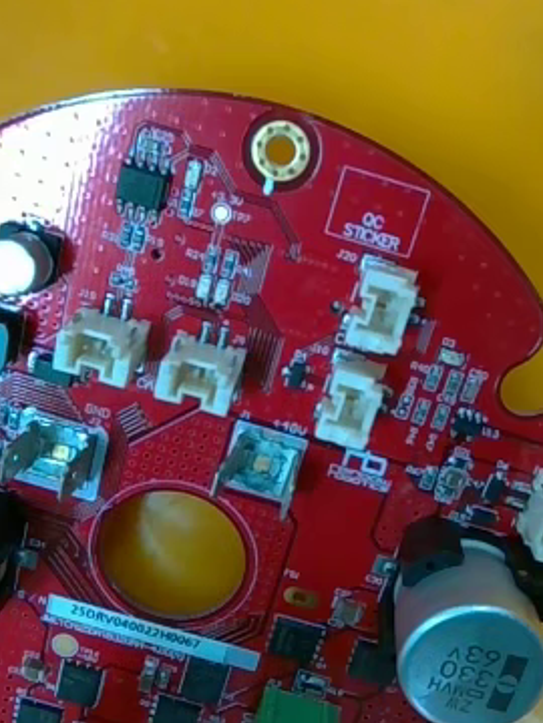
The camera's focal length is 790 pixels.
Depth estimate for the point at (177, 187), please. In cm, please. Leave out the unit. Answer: 8.5
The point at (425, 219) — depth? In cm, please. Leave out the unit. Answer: 8.3
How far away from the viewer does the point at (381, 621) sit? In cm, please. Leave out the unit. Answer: 9.4
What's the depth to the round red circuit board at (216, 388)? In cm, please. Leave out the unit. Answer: 8.4
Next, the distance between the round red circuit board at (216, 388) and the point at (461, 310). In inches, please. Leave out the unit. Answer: 1.1
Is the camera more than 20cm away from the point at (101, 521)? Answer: no
